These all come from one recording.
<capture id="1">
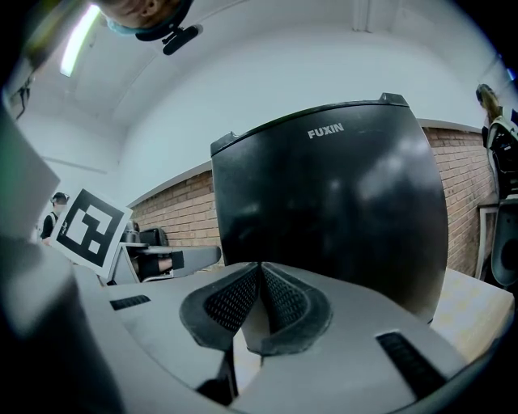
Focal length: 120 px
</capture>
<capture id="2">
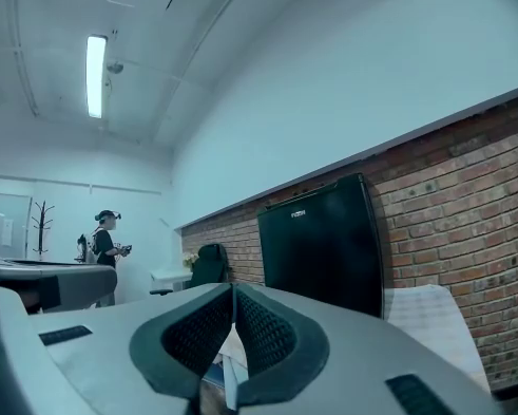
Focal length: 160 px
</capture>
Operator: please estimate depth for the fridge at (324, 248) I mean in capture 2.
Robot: 46 centimetres.
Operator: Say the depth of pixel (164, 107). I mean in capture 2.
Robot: Close to 193 centimetres.
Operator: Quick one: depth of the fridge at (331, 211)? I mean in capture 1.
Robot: That's 15 centimetres.
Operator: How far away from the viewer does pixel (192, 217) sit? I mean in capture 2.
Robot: Pixel (192, 217) sits about 198 centimetres away.
